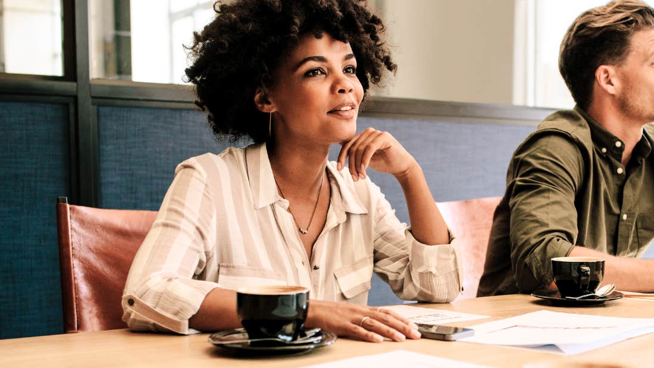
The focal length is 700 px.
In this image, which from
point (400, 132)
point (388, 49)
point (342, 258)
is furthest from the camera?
point (400, 132)

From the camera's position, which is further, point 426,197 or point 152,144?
point 152,144

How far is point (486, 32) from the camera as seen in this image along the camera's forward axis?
3.45 metres

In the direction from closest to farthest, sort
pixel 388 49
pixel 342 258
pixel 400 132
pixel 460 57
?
pixel 342 258 < pixel 388 49 < pixel 400 132 < pixel 460 57

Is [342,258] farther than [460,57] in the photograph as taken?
No

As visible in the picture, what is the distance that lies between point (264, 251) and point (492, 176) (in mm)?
1846

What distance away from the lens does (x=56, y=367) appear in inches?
33.1

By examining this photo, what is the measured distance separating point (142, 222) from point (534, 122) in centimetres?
216

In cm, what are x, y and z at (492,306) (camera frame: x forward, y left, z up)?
(132, -31, -23)

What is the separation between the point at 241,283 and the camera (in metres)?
1.35

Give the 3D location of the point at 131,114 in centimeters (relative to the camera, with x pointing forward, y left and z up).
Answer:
(213, 59, 21)

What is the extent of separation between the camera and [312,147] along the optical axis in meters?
1.55

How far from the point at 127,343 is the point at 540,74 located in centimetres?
306

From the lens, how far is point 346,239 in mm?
1519

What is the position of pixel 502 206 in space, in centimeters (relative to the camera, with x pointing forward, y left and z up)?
(184, -46, -6)

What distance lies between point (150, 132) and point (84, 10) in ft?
1.32

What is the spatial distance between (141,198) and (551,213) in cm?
121

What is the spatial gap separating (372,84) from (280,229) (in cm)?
59

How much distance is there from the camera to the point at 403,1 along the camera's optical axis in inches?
128

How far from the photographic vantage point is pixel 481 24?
3.45 m

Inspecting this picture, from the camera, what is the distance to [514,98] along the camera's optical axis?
139 inches

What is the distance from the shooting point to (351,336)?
0.99m

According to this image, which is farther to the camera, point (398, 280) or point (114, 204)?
point (114, 204)
